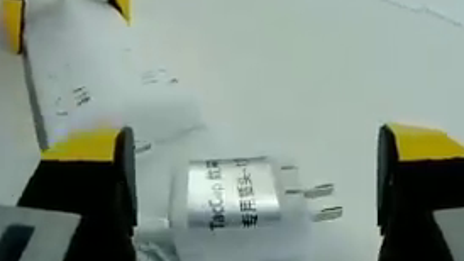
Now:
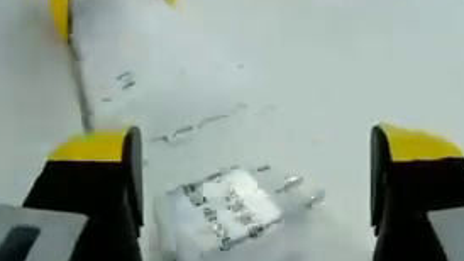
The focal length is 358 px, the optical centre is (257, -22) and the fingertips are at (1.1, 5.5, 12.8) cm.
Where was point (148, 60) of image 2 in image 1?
[104, 74]
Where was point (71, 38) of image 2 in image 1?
[25, 48]
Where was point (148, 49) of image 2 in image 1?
[104, 63]
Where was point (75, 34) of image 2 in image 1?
[28, 45]
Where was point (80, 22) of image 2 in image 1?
[33, 33]
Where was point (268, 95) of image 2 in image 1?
[227, 115]
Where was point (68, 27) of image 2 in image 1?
[21, 38]
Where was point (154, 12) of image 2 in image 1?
[109, 26]
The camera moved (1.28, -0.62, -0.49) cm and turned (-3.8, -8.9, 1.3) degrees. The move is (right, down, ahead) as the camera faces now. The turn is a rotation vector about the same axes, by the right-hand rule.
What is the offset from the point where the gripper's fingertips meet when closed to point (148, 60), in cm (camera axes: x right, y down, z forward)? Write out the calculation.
Match in image 1: (104, 74)
Lens distortion: too large to triangulate
Depth by eye ~ 21.9 cm
Right of the camera ~ -7.0 cm
Down from the camera ~ 5.2 cm
From the fingertips = (right, down, depth) - fingertips = (-7.0, 5.2, 21.9) - (1.1, 5.5, 12.8) = (-8.1, -0.3, 9.1) cm
Between the fingers? no
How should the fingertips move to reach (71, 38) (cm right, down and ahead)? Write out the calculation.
Match in image 1: (25, 48)
Lens distortion: too large to triangulate
Depth by eye ~ 28.6 cm
Right of the camera ~ -16.5 cm
Down from the camera ~ 5.3 cm
From the fingertips = (right, down, depth) - fingertips = (-16.5, 5.3, 28.6) - (1.1, 5.5, 12.8) = (-17.6, -0.2, 15.8) cm
Between the fingers? no
